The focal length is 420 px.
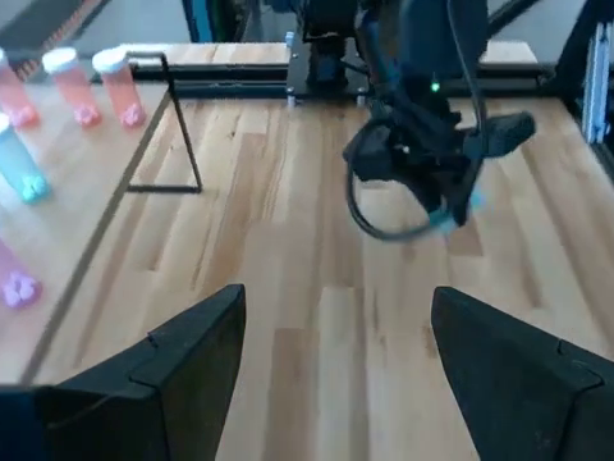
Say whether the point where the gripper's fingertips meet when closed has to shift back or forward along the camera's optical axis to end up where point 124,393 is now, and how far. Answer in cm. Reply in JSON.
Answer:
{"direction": "back", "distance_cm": 5.6}

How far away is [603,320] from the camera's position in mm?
394

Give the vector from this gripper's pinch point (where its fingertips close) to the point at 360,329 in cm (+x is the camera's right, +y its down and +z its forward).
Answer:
(4.0, 7.5, 28.7)

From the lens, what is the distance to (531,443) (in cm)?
6.9

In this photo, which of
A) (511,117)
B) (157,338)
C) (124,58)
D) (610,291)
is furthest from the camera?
(610,291)

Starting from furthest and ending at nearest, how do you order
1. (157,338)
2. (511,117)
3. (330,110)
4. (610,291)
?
1. (330,110)
2. (610,291)
3. (511,117)
4. (157,338)

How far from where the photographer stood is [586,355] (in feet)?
0.23

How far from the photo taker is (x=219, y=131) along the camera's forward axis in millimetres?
610

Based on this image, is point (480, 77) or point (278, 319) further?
point (480, 77)

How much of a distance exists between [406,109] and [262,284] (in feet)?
0.73

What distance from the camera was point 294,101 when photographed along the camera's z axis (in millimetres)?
644

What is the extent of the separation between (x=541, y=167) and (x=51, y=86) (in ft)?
1.91

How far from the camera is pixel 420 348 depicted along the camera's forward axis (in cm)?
38.2

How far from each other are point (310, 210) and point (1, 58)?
32.5 cm

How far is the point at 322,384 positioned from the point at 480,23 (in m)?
0.32

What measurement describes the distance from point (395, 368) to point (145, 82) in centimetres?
59.4

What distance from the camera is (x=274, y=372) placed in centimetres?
37.3

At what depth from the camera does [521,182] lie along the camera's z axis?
518mm

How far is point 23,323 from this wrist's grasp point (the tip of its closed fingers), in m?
0.23

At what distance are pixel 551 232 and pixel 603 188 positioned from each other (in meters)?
0.11

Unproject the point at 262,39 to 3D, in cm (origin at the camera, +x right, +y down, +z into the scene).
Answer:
(-25.3, -110.0, 238.6)

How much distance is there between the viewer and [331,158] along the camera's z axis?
560 mm

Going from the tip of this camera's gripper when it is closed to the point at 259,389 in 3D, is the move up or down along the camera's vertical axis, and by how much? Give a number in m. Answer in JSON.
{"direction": "down", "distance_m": 0.120}

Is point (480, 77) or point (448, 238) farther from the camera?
point (480, 77)

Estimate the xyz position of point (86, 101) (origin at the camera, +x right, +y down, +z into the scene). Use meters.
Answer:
(-0.197, -0.115, 0.370)

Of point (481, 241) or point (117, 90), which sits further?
point (481, 241)

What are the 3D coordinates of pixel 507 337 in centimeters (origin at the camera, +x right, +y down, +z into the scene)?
(3.7, 2.0, 7.6)
